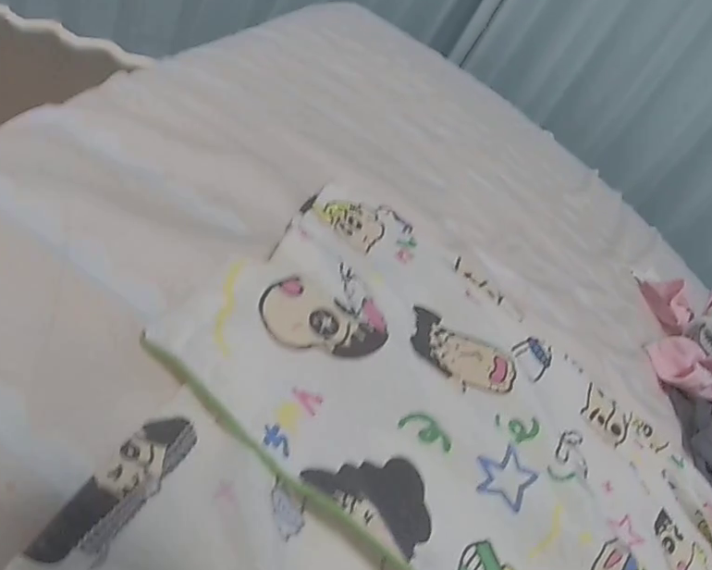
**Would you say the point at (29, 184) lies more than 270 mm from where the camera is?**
No.

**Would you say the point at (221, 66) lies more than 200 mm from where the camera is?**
Yes.

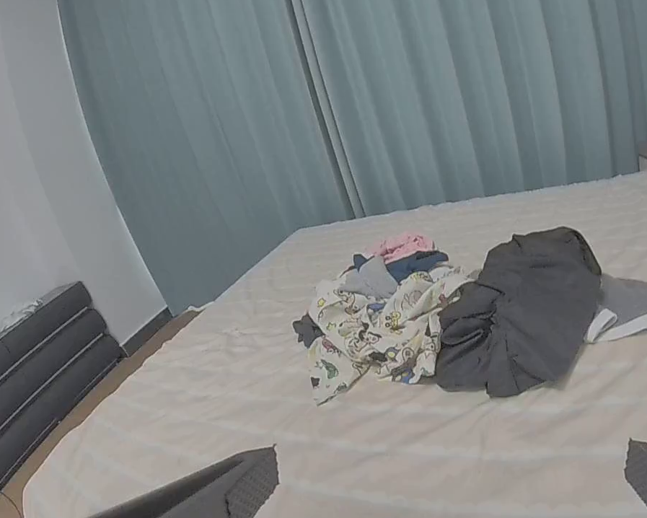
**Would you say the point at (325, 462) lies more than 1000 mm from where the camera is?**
No.

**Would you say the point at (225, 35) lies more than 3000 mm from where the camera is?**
No.

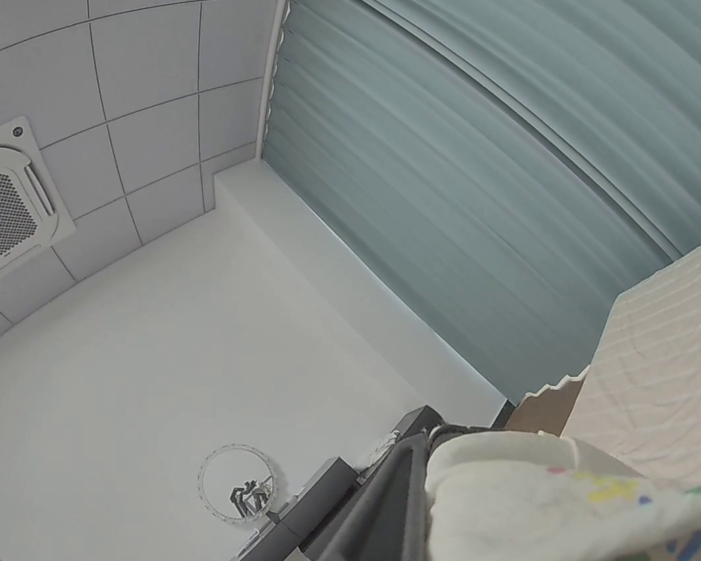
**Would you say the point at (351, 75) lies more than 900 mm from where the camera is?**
Yes.

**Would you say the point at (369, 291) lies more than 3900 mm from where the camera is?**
No.

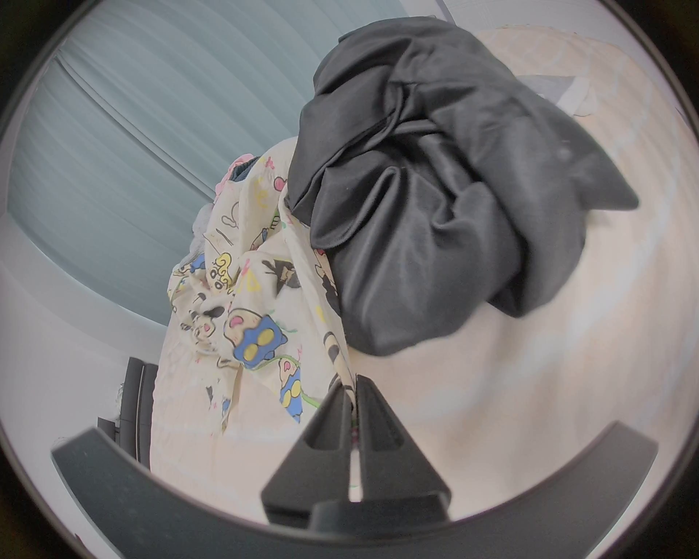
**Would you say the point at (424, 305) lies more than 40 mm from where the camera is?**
Yes.

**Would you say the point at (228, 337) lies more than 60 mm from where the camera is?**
Yes.

